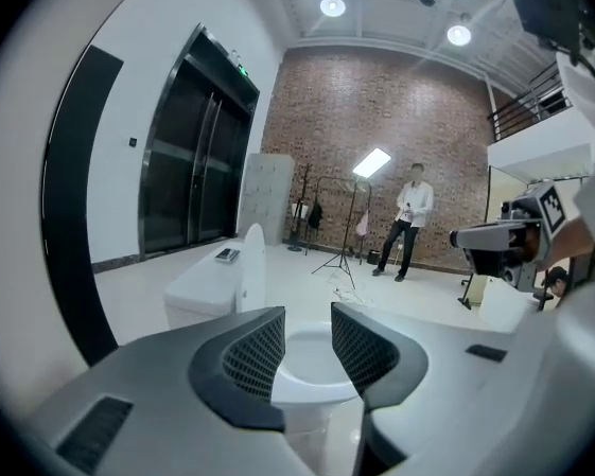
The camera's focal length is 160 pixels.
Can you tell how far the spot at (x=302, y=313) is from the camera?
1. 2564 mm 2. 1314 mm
2. 1314 mm
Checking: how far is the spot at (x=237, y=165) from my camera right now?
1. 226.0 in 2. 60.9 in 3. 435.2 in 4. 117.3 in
4. 117.3 in
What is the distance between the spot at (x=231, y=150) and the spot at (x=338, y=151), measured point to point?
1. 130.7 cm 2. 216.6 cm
2. 216.6 cm
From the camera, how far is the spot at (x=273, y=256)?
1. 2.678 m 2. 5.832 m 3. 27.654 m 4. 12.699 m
1. 2.678 m
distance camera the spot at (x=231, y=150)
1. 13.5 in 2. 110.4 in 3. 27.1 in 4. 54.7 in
2. 110.4 in
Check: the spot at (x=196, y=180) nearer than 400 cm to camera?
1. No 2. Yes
2. Yes
